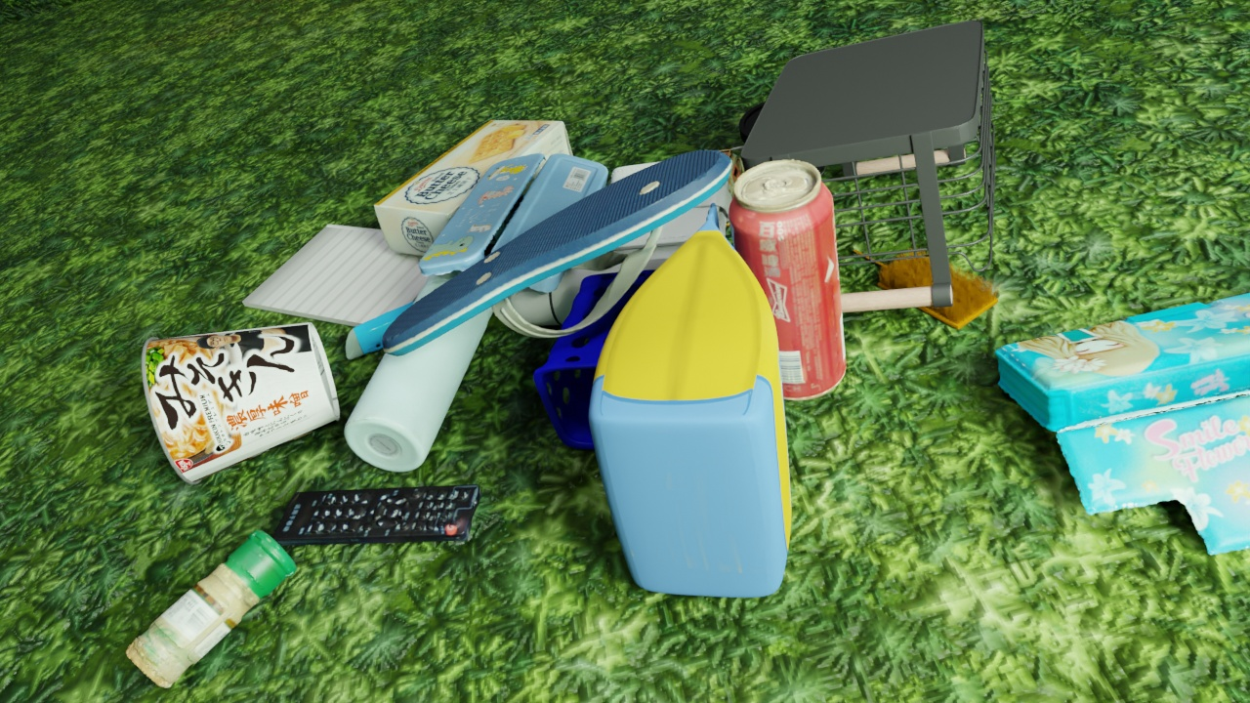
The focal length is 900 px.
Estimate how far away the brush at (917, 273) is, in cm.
71.1
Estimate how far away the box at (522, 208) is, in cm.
80.0
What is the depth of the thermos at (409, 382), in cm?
74.5
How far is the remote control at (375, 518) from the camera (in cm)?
65.0
